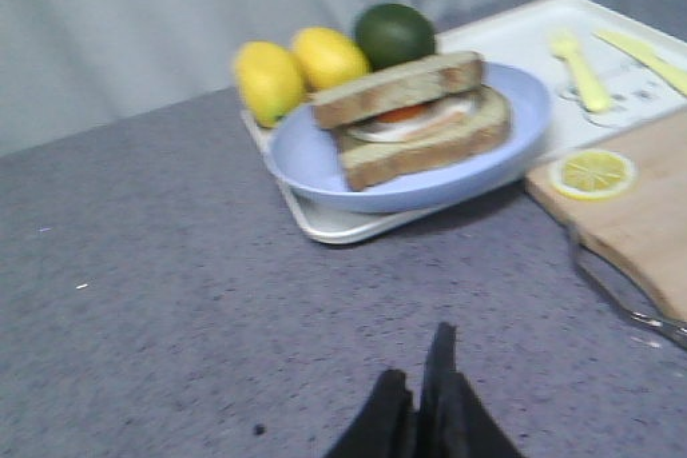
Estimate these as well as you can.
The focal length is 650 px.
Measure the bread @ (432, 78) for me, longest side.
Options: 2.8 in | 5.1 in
5.1 in
